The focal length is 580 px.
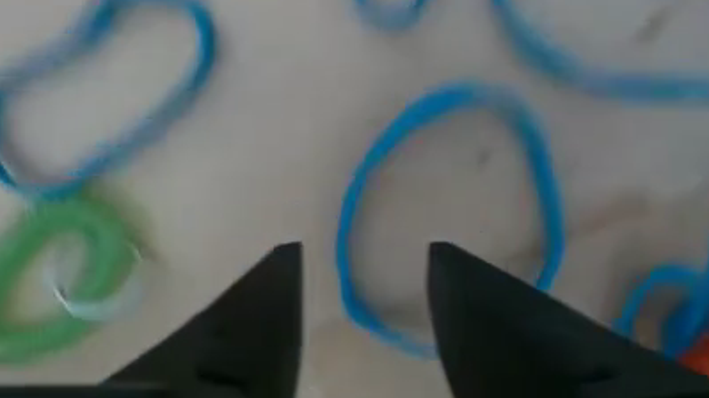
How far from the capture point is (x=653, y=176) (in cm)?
13.2

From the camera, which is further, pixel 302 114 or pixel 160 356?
pixel 302 114

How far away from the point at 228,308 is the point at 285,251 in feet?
0.084

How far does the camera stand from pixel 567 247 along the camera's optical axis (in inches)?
5.41

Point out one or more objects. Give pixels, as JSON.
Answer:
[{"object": "green coiled ring", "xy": [43, 278]}, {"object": "blue ring", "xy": [452, 219]}]

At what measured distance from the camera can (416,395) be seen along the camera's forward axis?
0.148 metres

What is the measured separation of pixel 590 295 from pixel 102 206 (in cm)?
12.2

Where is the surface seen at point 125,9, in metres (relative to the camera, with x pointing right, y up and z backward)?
(-0.056, 0.046, -0.135)

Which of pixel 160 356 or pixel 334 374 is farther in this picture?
pixel 334 374

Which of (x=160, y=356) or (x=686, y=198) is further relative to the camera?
(x=686, y=198)

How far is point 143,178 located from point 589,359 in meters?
0.113

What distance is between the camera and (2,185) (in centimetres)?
14.6

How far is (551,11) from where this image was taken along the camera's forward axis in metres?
0.127

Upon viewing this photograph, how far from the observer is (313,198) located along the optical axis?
0.140 m

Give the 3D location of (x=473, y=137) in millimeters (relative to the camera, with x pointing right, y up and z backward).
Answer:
(27, 14, -134)

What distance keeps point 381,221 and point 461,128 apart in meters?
0.029

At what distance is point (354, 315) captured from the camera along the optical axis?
0.472ft

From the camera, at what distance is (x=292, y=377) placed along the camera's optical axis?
90 mm
